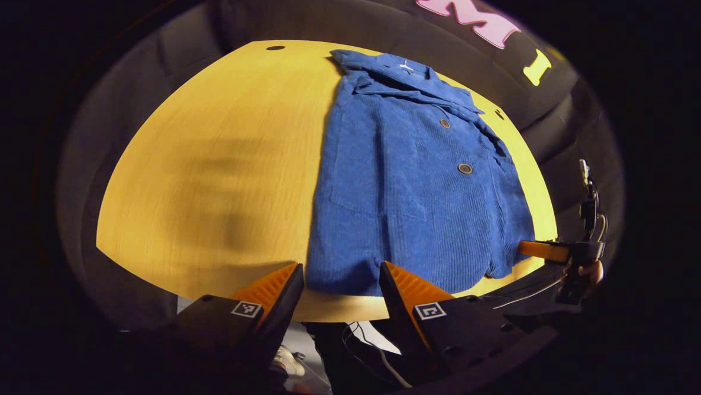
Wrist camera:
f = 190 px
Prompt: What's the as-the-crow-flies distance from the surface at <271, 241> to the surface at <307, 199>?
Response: 57 millimeters

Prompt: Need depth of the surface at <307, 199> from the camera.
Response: 178 millimeters

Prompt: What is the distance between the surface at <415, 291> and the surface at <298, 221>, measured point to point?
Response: 120 millimeters

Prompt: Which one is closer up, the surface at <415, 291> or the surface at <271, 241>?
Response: The surface at <415, 291>

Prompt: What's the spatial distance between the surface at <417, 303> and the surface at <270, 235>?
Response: 136 millimeters

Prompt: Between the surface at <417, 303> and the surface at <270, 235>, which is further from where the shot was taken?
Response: The surface at <270, 235>

